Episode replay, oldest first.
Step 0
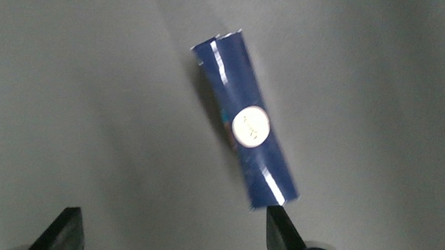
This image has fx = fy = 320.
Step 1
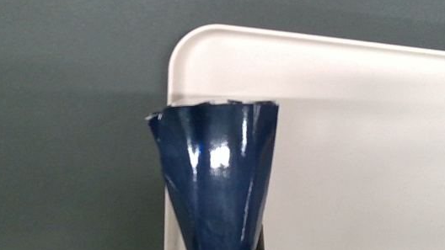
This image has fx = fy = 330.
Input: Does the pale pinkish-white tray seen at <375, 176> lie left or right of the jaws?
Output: Confirmed: right.
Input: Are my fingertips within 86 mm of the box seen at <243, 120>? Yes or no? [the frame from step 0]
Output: no
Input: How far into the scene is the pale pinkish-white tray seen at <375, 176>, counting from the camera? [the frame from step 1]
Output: 250 mm.
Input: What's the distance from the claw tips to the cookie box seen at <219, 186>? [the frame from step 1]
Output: About 65 mm from the cookie box seen at <219, 186>.
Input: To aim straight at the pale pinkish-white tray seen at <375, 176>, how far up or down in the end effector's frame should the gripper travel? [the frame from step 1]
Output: The pale pinkish-white tray seen at <375, 176> is 2 mm up.
